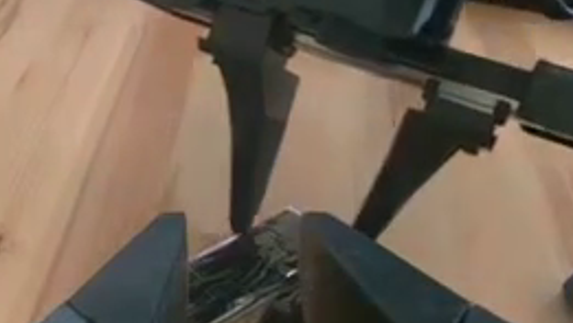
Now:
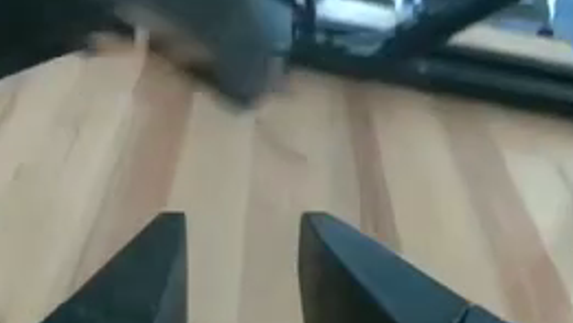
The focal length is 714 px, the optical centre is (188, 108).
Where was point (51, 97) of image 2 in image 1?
[57, 4]
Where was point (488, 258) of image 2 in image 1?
[528, 165]
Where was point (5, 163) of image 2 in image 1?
[8, 70]
